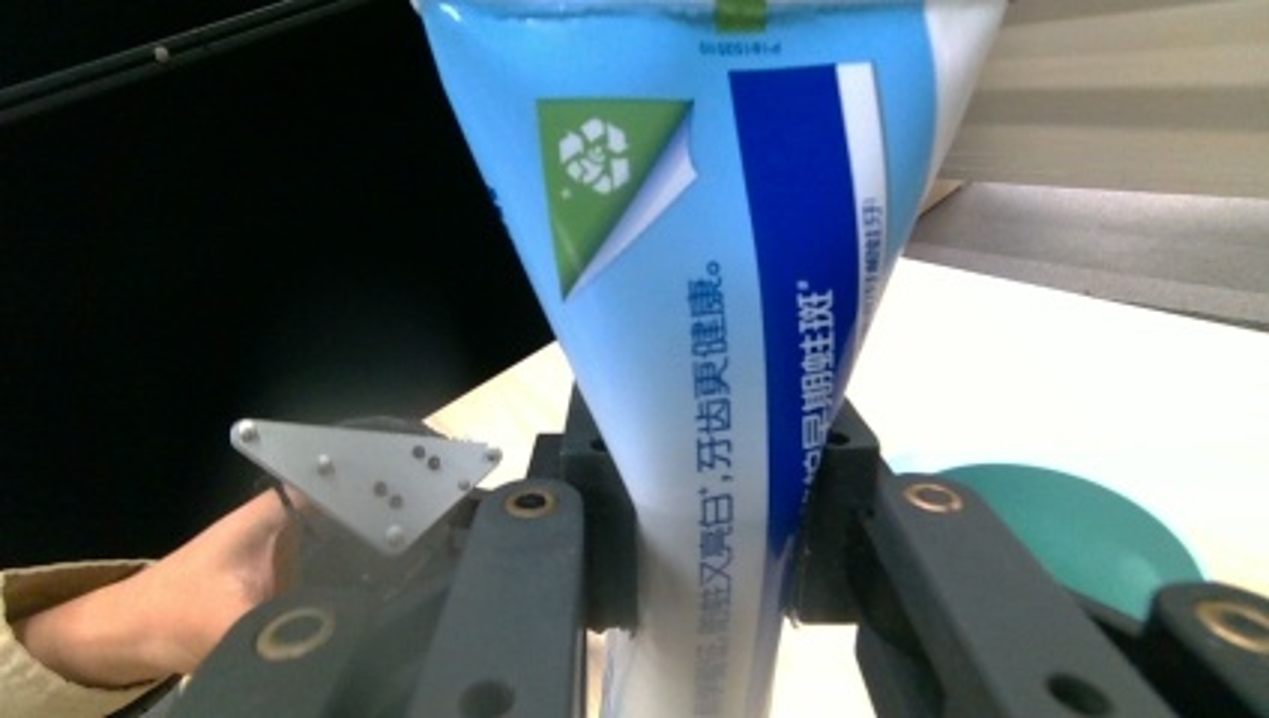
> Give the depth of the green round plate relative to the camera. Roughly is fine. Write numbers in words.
Twenty-one centimetres.
